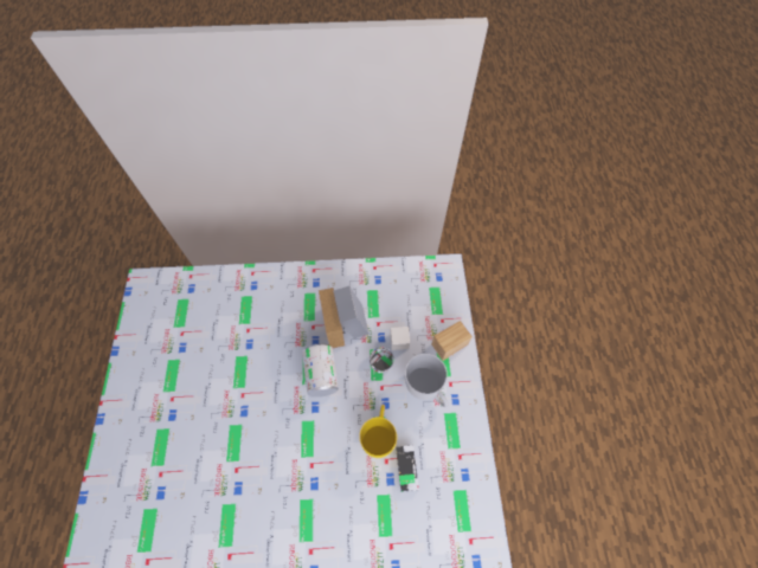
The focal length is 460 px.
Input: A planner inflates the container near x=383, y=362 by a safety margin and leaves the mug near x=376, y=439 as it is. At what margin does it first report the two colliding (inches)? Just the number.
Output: 3.3
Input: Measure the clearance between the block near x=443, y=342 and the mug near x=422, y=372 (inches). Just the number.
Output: 1.1
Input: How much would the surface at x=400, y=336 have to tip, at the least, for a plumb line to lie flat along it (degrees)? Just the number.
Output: 89
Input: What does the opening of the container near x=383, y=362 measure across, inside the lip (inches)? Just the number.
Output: 2.3
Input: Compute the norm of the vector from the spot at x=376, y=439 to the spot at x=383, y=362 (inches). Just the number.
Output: 7.3
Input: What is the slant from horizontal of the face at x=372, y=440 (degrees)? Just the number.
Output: 0
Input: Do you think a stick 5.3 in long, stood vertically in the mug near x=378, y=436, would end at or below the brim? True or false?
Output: False.
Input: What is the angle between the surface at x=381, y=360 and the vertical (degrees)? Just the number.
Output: 89
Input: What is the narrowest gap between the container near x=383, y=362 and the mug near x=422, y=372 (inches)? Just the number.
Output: 1.5
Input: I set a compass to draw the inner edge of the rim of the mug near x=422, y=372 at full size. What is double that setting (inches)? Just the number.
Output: 3.7
